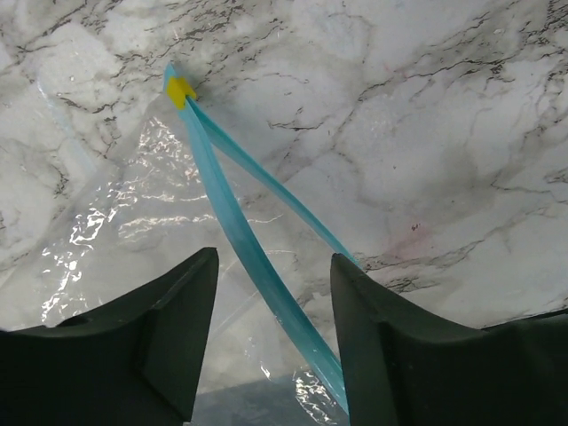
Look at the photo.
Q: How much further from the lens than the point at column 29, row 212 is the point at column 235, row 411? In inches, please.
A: about 3.7 inches
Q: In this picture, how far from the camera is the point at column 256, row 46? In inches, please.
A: about 6.8 inches
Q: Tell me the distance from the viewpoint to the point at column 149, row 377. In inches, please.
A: about 3.1 inches
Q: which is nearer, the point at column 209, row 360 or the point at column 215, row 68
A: the point at column 215, row 68
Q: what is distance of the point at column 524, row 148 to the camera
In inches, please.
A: about 7.8 inches
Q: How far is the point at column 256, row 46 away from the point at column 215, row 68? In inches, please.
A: about 0.9 inches
